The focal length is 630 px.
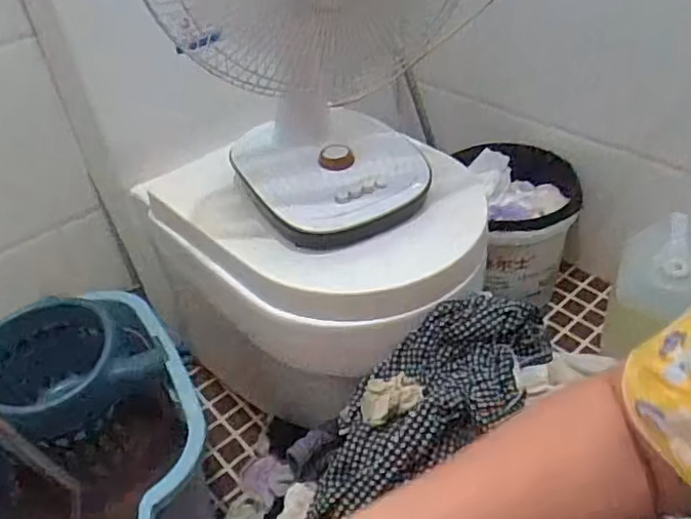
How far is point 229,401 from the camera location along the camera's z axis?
1121 mm

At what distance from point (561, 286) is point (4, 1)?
1042 millimetres

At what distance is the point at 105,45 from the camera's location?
36.16 inches

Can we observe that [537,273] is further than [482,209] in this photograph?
Yes

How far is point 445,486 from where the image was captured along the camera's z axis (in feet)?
1.121

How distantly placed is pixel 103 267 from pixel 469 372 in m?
0.732

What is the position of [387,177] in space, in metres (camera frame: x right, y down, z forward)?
(0.050, -0.098, 0.749)

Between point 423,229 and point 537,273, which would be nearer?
point 423,229

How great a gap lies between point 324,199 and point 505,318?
0.246 m

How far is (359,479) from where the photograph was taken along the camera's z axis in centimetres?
62.5

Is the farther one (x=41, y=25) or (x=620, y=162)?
(x=620, y=162)

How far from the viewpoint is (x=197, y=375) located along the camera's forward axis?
3.810 feet

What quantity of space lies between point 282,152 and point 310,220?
0.117 m

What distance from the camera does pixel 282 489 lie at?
0.935 metres

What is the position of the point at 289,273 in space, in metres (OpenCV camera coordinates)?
(-0.063, 0.015, 0.714)

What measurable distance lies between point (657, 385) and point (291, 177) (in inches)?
19.42

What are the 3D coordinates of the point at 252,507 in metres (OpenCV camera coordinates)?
(-0.133, 0.356, 0.917)

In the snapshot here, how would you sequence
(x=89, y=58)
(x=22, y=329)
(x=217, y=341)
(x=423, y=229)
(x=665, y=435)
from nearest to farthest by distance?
1. (x=665, y=435)
2. (x=423, y=229)
3. (x=22, y=329)
4. (x=89, y=58)
5. (x=217, y=341)

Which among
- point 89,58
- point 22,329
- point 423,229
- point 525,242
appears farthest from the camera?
point 525,242

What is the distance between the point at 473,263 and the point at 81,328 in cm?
54.6

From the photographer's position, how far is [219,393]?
3.739ft

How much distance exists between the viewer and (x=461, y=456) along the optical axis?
362 millimetres

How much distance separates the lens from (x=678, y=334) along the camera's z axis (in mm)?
344
